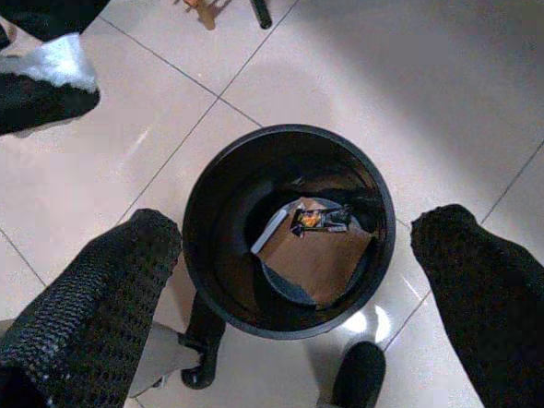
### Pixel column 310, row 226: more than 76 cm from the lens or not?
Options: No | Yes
No

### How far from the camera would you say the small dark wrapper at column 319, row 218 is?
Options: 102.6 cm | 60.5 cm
60.5 cm

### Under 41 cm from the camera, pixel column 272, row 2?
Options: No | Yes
No

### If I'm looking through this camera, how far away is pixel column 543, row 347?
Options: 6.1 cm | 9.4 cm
6.1 cm

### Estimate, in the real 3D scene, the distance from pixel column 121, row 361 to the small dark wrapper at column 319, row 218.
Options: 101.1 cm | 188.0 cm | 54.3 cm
54.3 cm

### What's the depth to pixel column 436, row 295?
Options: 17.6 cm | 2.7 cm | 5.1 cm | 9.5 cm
9.5 cm

